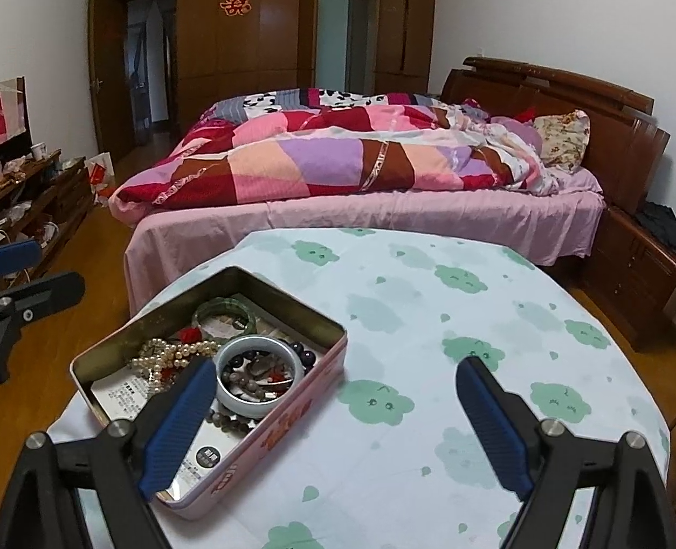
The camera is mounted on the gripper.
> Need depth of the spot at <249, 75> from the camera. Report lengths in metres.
Approximately 2.676 m
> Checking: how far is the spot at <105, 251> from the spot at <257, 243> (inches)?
Approximately 61.3 in
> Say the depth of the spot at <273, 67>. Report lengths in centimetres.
Approximately 269.5 cm
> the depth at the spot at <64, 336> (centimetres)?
Approximately 99.0 cm
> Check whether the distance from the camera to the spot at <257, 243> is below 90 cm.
Yes
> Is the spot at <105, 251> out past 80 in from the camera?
No
